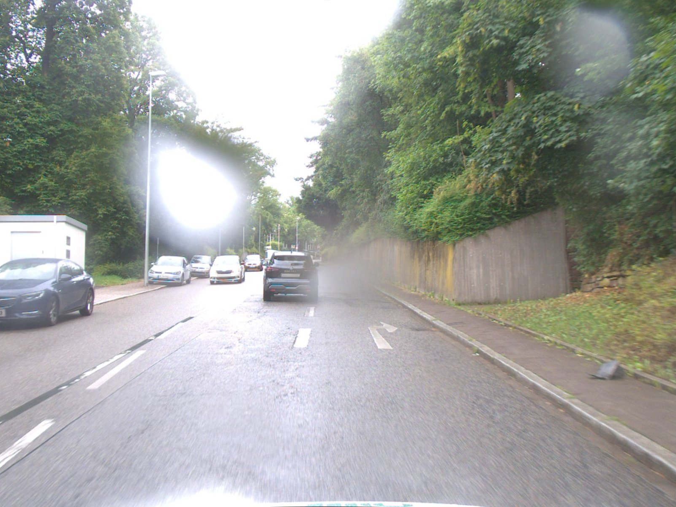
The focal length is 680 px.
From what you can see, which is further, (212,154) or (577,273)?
(212,154)

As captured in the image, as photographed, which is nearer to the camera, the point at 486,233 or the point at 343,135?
the point at 486,233

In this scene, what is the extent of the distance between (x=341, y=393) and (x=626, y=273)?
9386 mm

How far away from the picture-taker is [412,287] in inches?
1123

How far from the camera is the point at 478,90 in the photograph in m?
16.6

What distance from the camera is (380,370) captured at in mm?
9153

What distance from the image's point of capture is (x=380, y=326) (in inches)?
585

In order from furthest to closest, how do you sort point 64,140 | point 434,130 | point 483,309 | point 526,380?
1. point 64,140
2. point 434,130
3. point 483,309
4. point 526,380

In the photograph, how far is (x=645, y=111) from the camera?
12.7 metres

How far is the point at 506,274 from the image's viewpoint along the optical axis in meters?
19.6

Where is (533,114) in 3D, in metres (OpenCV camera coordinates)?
(4.37, -2.95, 15.29)

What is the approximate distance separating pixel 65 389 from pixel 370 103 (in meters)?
28.9

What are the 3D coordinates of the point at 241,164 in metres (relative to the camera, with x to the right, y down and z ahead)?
(-10.98, -9.61, 77.16)

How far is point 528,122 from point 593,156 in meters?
1.94

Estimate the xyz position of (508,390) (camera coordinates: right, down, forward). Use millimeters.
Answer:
(1970, 1510, 7964)

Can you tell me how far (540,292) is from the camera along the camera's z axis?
19.6 m

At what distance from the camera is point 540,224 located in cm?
1975

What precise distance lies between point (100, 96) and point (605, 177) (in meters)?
31.4

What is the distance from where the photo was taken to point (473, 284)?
19.6m

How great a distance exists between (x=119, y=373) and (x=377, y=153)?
30.2 metres

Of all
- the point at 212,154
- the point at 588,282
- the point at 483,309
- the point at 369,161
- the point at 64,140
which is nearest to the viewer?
the point at 483,309

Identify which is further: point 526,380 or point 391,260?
point 391,260

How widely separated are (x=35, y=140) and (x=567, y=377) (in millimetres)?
33144
